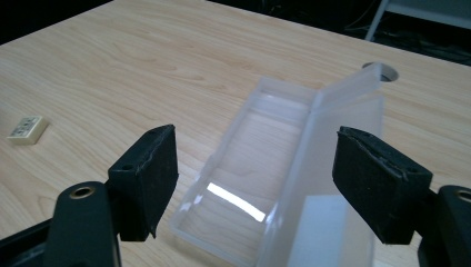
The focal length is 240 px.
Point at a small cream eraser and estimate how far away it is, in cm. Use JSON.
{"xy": [24, 136], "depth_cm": 24.9}
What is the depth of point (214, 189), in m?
0.224
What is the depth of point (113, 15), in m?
0.470
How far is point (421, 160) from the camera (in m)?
0.249
